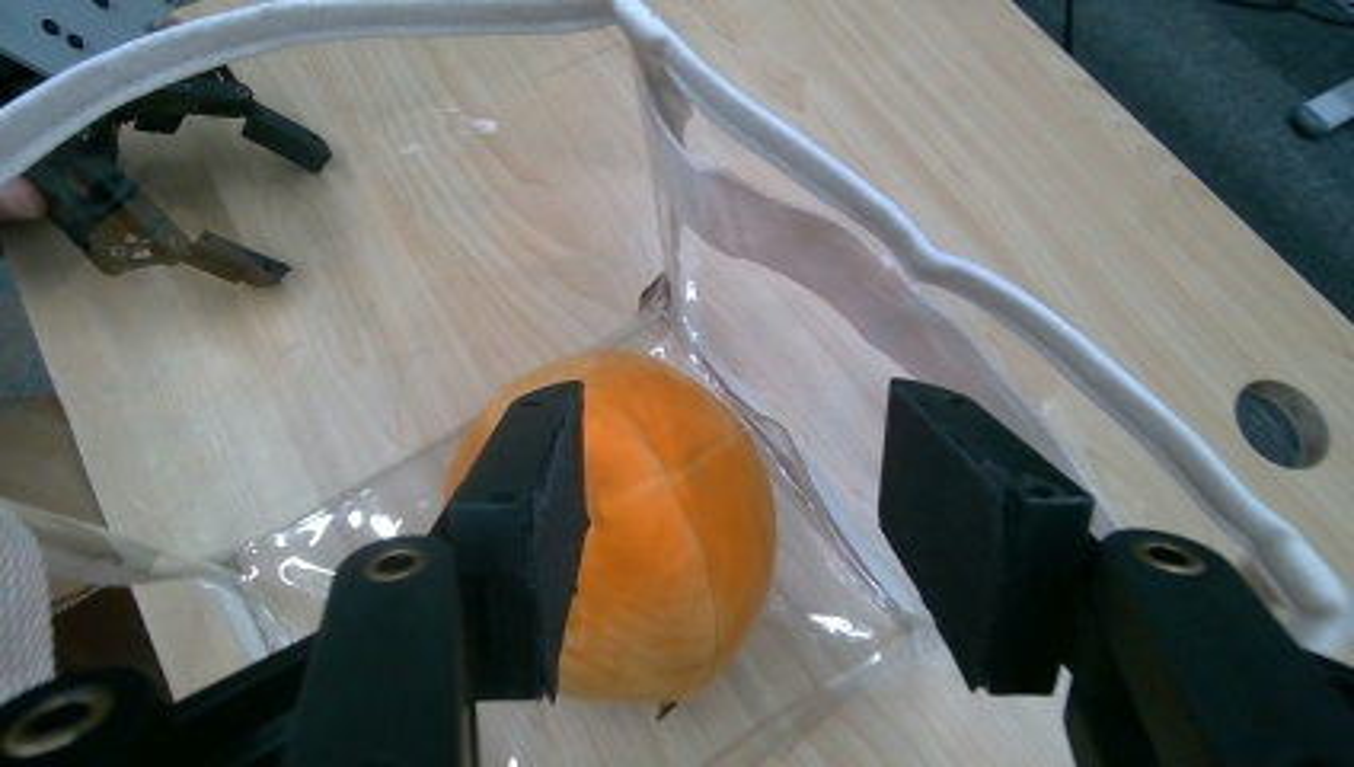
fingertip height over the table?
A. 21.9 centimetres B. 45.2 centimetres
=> A
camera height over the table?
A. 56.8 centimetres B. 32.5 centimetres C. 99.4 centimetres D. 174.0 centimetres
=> B
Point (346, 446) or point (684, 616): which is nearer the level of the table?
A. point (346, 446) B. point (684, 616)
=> A
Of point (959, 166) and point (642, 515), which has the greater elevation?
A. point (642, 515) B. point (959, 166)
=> A
